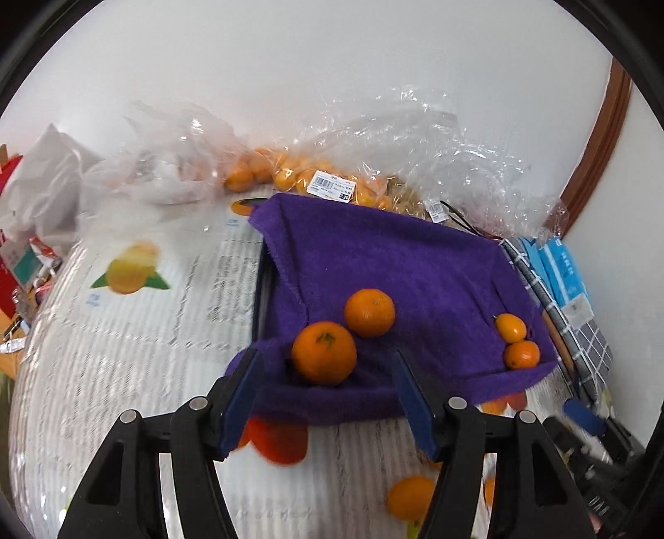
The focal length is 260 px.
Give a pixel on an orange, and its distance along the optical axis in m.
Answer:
(408,498), 0.112 m

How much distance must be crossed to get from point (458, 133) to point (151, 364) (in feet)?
1.711

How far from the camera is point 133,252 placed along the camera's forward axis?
20.0cm

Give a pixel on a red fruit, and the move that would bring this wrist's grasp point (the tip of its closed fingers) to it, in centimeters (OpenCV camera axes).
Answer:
(282, 442), offset (-2.9, 6.6, 1.2)

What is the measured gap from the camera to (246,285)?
0.708 feet

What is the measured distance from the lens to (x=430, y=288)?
0.862ft

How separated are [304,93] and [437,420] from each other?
40.8 centimetres

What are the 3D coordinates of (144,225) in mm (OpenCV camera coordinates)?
(-207, -71, 227)

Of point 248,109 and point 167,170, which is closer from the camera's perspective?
point 167,170

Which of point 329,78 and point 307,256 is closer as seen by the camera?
point 307,256

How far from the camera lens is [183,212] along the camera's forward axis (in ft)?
0.830

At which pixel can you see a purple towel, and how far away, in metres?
[394,257], 0.282 metres

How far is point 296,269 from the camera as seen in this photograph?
229 millimetres

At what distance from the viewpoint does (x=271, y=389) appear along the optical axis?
0.432 ft

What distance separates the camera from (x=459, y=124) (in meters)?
0.337

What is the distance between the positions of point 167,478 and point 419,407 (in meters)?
0.158

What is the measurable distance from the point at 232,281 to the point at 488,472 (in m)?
0.289

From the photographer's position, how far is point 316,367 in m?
0.150

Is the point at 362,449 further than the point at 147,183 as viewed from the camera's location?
No

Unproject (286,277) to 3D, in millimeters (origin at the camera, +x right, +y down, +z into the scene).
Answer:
(-32, -9, 201)
